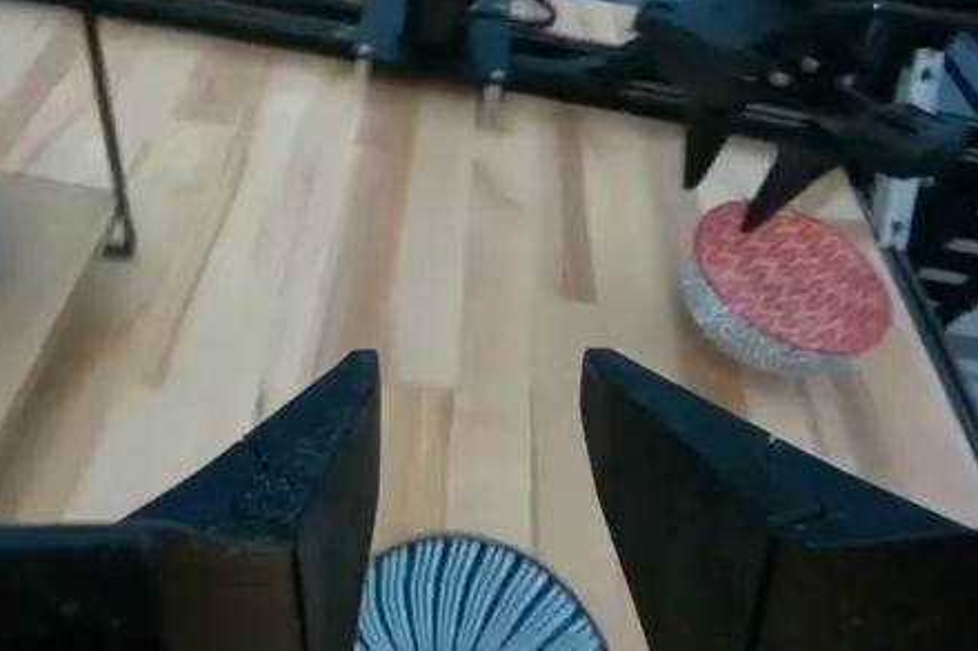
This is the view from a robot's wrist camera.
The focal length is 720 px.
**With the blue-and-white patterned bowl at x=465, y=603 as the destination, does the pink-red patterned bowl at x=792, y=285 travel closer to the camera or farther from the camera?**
closer

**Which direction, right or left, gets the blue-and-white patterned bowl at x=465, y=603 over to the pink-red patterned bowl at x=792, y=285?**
right

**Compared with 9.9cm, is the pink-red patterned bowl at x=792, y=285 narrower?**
no

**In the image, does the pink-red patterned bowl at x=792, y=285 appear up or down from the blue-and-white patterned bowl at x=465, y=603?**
up

